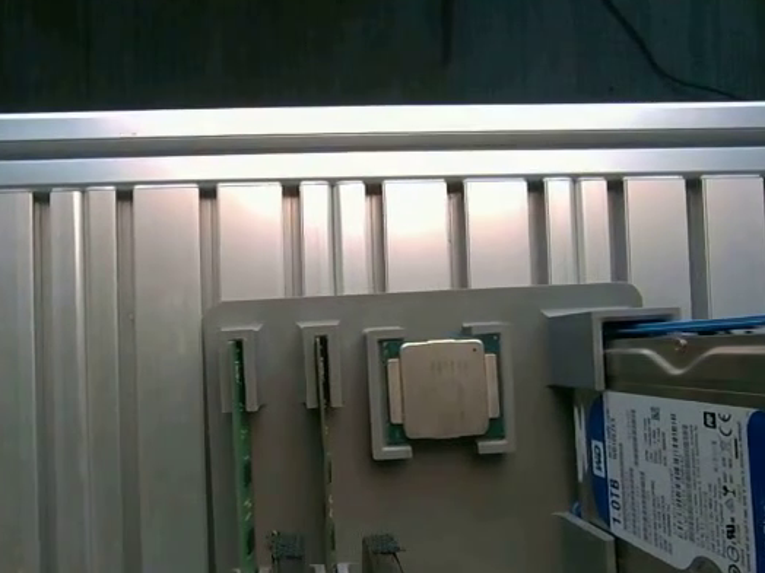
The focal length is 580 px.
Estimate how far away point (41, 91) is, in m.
1.117
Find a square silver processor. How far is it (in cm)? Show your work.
Location: (444, 378)
Edge pixels: (441, 340), (447, 437)
Span in the image = √((447 − 441)² + (437 − 340)²) = 97 px
Physical span ≈ 4.3 cm
Distance from the camera = focal length × physical span ÷ span in the image = 580 × 4.3 ÷ 97 = 25.7 cm
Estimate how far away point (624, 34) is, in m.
1.188
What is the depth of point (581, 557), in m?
0.251
